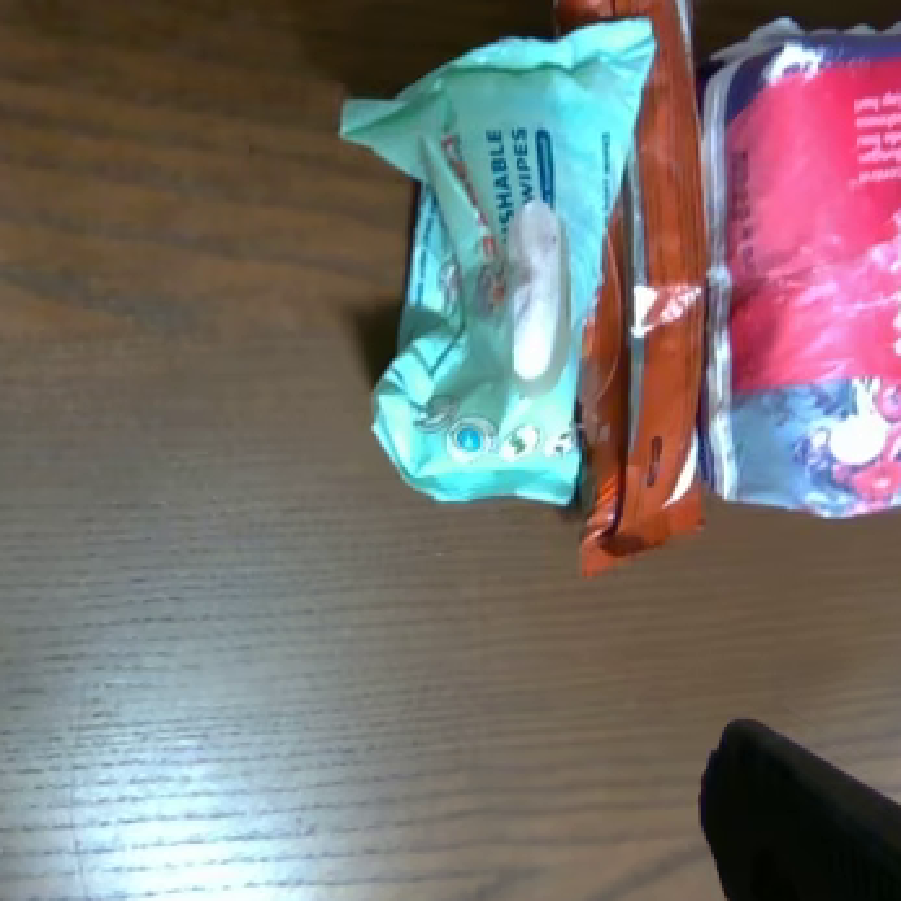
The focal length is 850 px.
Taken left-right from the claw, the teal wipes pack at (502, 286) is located 39 millimetres to the right.
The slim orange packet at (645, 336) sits 167 millimetres from the gripper's fingertips.
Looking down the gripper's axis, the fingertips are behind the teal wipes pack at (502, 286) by 127 millimetres.
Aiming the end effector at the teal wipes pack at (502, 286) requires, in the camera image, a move up.
